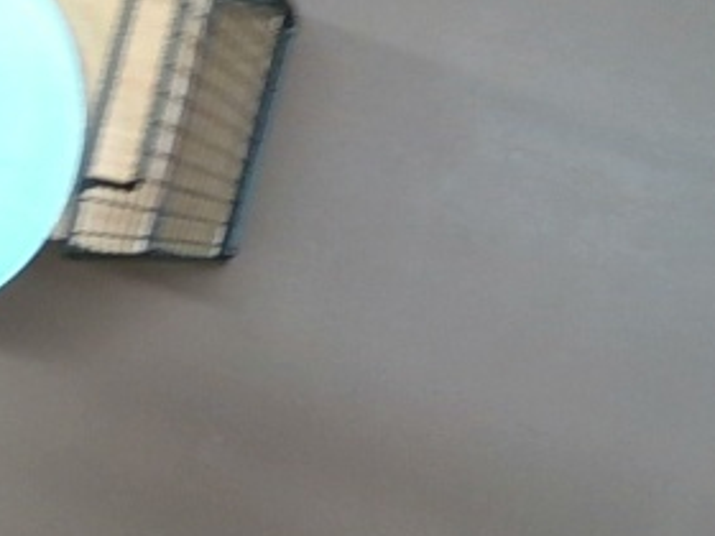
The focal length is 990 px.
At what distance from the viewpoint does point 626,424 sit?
1.887 feet

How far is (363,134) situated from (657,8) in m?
0.18

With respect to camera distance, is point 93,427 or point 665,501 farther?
point 93,427

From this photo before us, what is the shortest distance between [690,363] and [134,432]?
1.092ft

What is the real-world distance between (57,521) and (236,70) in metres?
0.31

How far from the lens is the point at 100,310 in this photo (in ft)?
2.01

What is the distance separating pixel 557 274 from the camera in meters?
0.58

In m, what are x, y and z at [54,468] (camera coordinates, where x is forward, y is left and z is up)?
(0.618, 0.195, -0.129)

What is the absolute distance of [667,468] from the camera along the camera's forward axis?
573mm

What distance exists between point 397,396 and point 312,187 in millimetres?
135

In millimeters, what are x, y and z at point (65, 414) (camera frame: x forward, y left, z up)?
(617, 187, -94)

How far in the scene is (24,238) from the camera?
1.437 ft

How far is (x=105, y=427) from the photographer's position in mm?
614

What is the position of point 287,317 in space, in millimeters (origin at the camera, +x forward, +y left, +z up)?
(599, 44, -30)

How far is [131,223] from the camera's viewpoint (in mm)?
443

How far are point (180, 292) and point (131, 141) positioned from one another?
18.1 cm

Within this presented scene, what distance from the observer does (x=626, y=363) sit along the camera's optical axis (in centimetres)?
57.5

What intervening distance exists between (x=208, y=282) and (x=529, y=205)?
19.7cm

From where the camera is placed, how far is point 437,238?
1.929 ft

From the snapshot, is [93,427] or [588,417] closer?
[588,417]

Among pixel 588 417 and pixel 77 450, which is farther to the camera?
pixel 77 450
